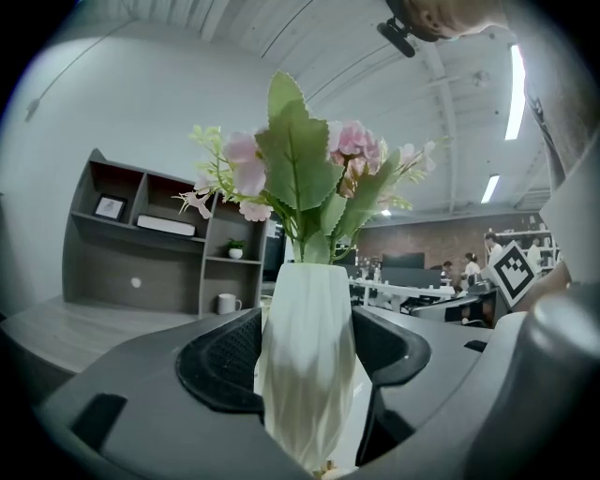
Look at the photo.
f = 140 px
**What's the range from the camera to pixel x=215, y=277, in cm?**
61.7

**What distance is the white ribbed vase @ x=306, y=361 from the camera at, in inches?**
2.3

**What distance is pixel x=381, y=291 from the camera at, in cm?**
195.6

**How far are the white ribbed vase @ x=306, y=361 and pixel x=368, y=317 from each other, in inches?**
1.5

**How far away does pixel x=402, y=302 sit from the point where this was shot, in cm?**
200.8

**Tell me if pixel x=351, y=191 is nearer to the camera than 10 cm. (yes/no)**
yes

